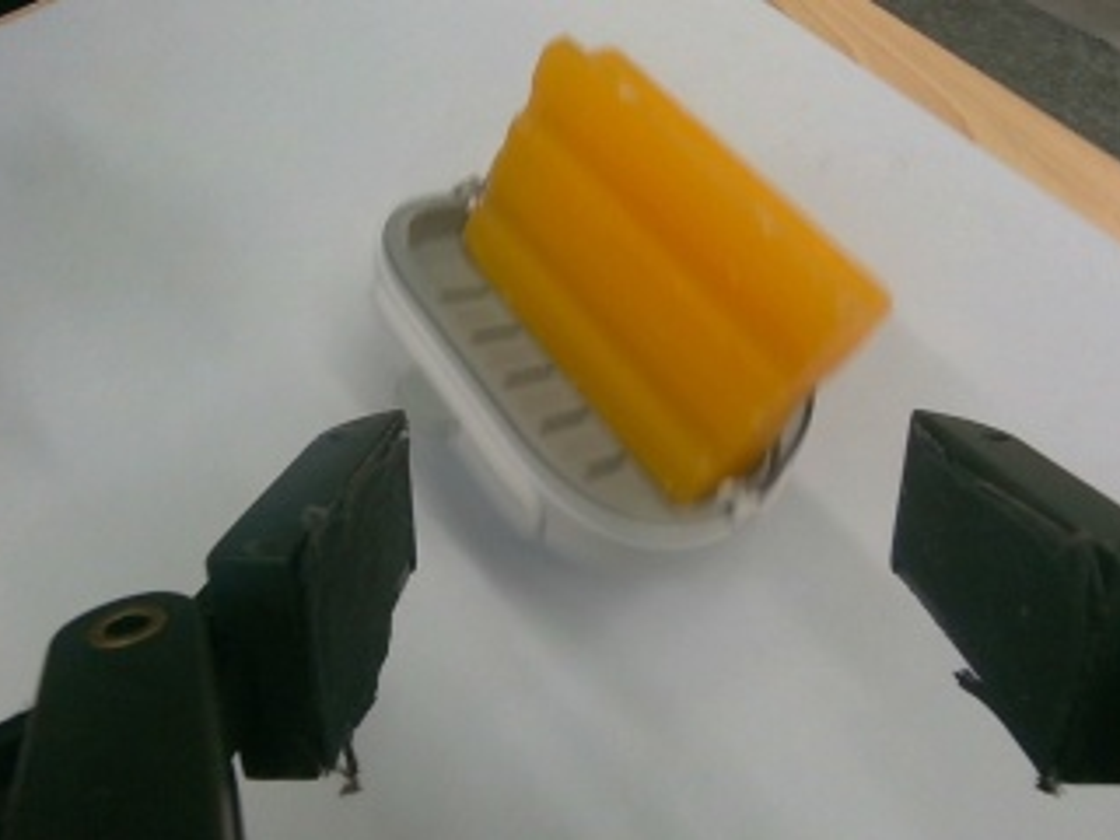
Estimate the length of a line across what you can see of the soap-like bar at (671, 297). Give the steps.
True size ≈ 10.4 cm
Opposite edges: (504, 148), (793, 407)
Size in the image = √((793 − 504)² + (407 − 148)²) = 388 px
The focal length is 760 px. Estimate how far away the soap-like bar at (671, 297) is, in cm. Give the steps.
Depth = focal length × true size ÷ size in the image = 760 × 10.4 ÷ 388 = 20.4 cm
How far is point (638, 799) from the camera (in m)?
0.196
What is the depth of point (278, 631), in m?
0.067
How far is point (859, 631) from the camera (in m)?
0.215
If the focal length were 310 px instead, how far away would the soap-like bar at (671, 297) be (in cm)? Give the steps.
Depth = focal length × true size ÷ size in the image = 310 × 10.4 ÷ 388 = 8.3 cm
